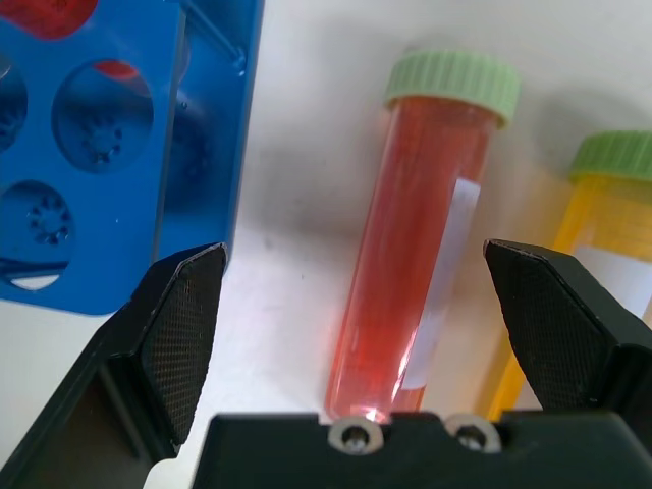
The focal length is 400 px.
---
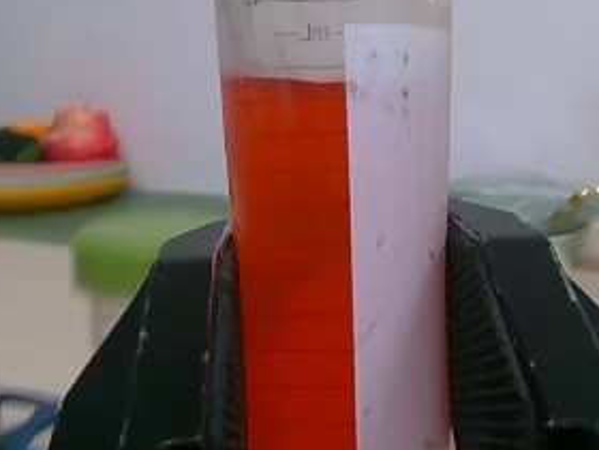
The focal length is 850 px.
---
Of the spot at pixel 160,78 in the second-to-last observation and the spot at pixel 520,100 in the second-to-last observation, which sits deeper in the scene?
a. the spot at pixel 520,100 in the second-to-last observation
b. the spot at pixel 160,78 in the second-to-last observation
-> a
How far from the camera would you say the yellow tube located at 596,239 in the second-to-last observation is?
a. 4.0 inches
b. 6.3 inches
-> a
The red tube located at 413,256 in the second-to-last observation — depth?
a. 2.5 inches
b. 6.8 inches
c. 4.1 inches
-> c
